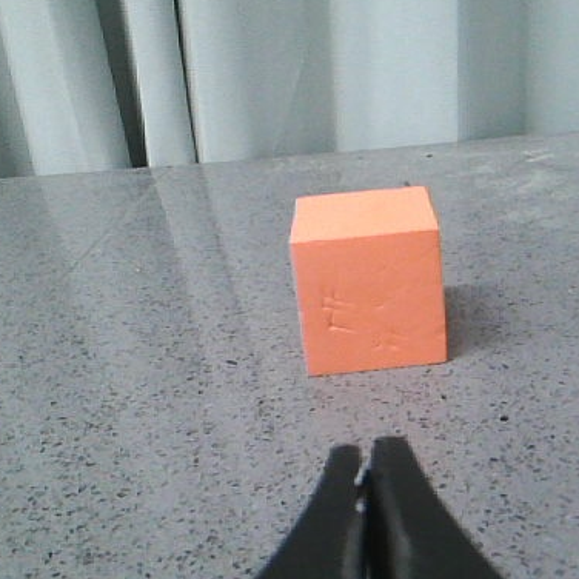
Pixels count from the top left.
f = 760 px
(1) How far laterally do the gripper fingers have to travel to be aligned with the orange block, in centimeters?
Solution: 0.5 cm to the left
